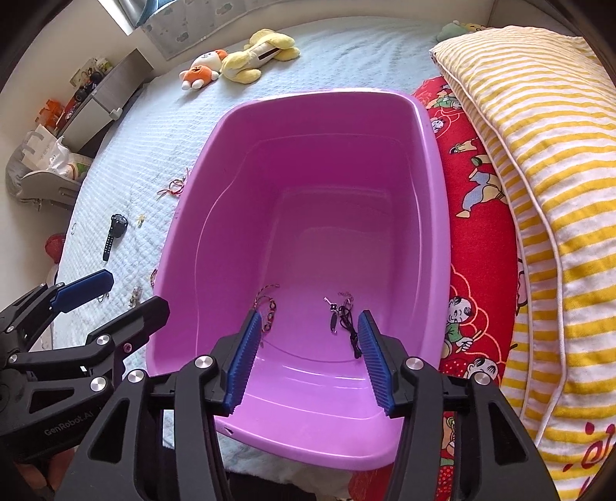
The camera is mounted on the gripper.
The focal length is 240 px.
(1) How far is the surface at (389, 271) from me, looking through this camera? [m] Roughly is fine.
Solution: 0.33 metres
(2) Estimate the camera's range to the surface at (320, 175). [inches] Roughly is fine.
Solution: 14 inches
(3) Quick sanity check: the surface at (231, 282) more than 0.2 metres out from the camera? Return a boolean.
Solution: true
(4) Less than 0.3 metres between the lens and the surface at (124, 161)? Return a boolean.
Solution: false
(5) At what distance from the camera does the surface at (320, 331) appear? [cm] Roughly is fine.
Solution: 34 centimetres
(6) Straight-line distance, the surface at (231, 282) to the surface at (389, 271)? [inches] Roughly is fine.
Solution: 9 inches
